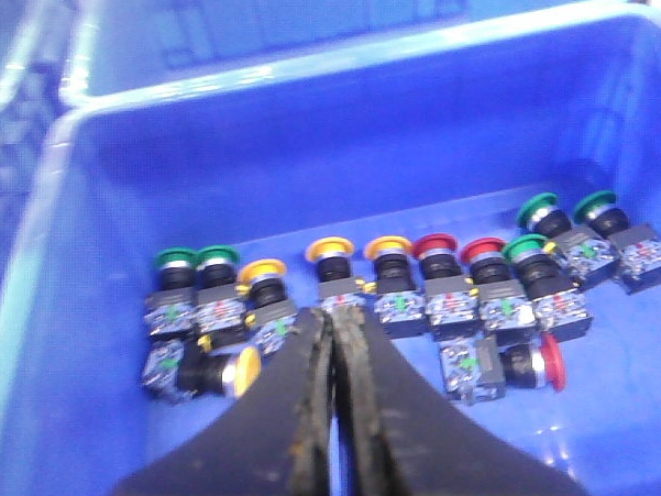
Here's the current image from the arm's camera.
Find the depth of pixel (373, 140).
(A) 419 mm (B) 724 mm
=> (A)
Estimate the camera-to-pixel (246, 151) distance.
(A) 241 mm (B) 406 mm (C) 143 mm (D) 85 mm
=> (B)
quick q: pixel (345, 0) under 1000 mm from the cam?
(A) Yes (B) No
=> (A)
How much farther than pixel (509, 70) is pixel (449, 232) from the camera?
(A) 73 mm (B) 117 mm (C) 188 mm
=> (A)
